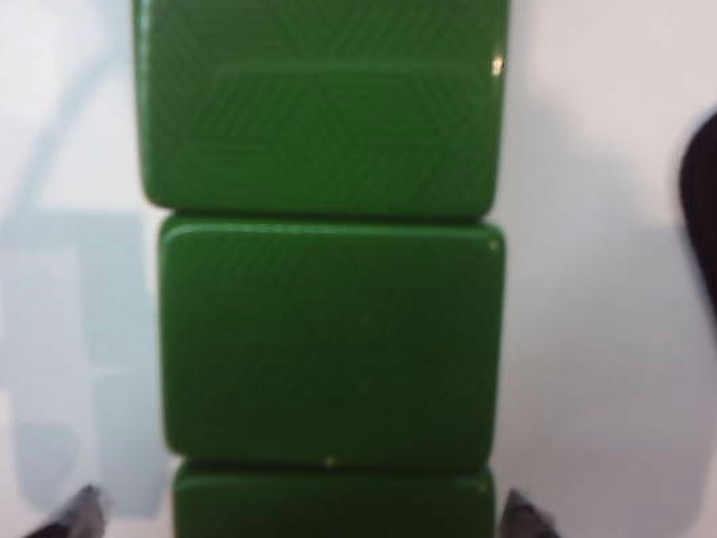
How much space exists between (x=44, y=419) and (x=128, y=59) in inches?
3.02

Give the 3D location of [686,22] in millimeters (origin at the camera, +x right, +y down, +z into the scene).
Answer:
(60, -45, 112)

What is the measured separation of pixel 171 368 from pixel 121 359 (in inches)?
2.13

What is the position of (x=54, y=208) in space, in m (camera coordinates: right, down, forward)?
(-0.060, -0.012, 0.123)

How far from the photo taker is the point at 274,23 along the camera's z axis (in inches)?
2.83

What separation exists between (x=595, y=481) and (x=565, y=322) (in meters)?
0.04

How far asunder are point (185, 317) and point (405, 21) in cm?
4.5

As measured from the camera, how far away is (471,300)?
0.255 ft

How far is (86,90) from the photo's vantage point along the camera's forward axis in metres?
0.12

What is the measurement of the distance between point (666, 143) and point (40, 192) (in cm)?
12.1

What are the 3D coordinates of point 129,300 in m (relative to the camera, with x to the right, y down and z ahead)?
(-0.047, 0.007, 0.126)

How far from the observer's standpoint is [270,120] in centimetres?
7.4

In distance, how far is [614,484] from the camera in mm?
130

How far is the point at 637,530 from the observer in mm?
132

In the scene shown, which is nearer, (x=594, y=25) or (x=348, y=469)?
(x=348, y=469)

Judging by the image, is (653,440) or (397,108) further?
(653,440)

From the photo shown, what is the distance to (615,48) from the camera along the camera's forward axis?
0.373 ft

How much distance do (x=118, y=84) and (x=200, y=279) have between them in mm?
59

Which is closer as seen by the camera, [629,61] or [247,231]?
[247,231]

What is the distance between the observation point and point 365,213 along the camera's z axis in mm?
76

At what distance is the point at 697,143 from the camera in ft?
0.37
